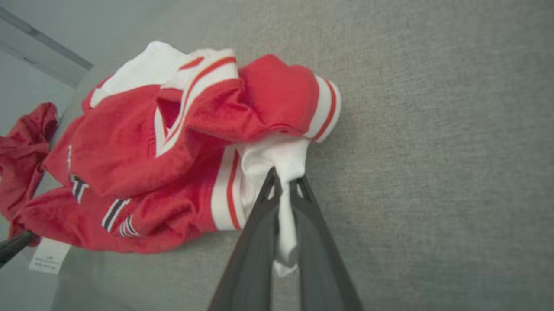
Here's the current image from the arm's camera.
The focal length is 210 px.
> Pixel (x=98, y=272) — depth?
Roughly 21.6 cm from the viewpoint.
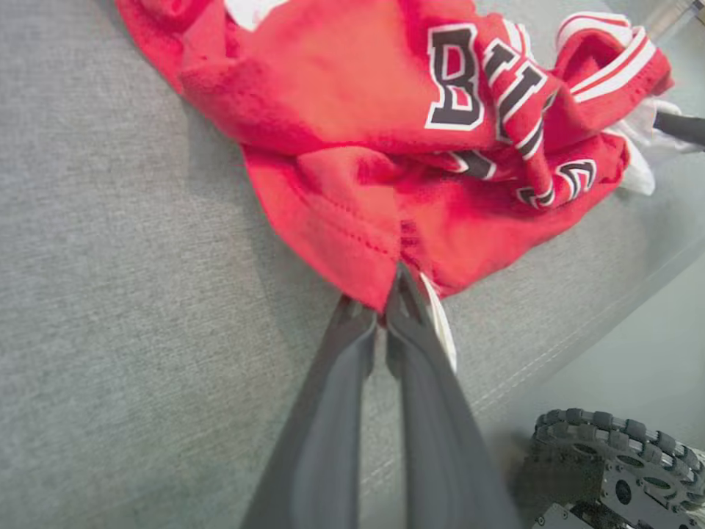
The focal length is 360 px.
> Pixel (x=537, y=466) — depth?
Roughly 45.5 cm from the viewpoint.
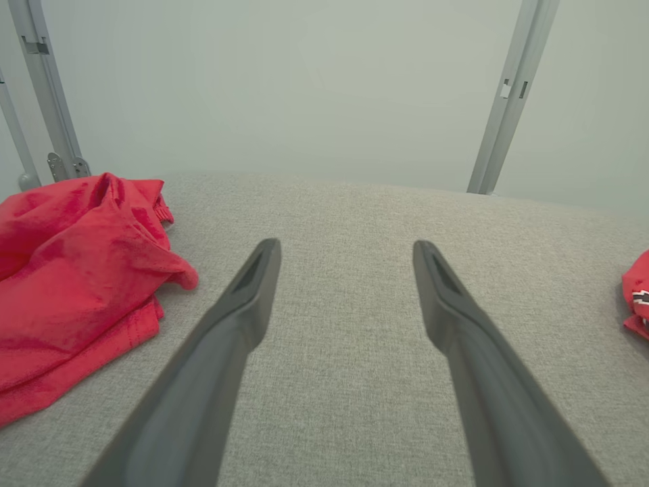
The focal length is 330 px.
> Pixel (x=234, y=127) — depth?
Roughly 75.6 cm from the viewpoint.
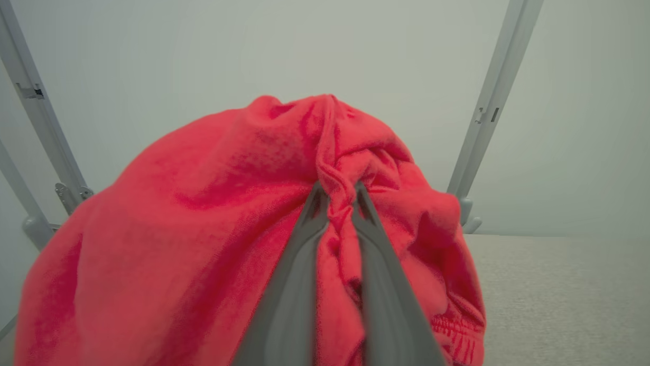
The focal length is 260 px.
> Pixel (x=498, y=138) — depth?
Roughly 61.3 cm from the viewpoint.
